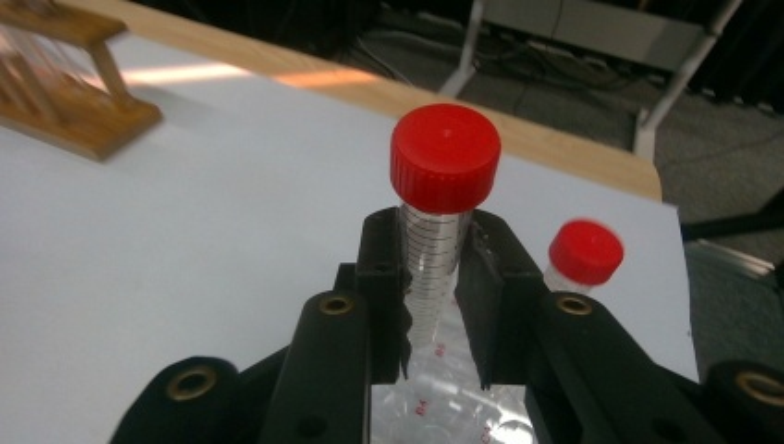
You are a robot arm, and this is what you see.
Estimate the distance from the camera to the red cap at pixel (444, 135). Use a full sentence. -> The red cap at pixel (444, 135) appears at a camera distance of 64mm.
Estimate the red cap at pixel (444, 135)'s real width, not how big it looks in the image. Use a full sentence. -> Edge to edge, the red cap at pixel (444, 135) spans 17mm.
